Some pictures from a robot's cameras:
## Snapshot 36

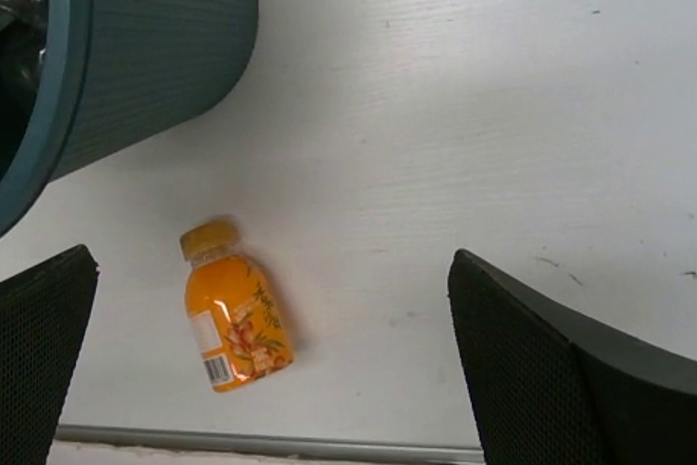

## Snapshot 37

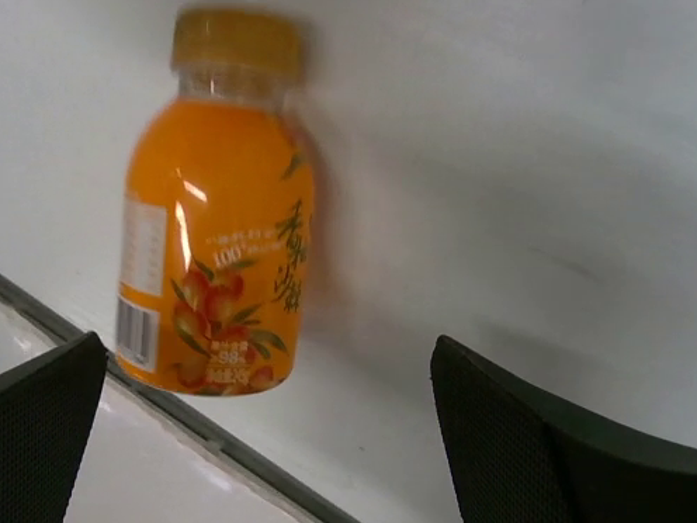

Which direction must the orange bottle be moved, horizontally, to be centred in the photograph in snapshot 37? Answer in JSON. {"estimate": "right"}
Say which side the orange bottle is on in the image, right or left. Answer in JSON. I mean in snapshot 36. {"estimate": "left"}
